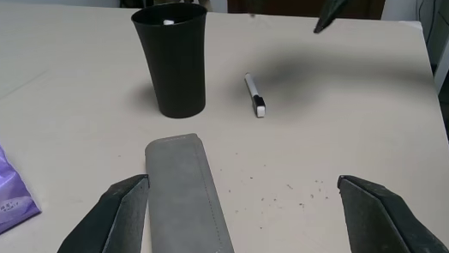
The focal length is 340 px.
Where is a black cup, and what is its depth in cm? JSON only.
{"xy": [170, 28], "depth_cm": 33.0}
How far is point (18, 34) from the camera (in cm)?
69.5
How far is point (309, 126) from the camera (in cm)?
37.9
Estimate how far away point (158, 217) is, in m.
0.256
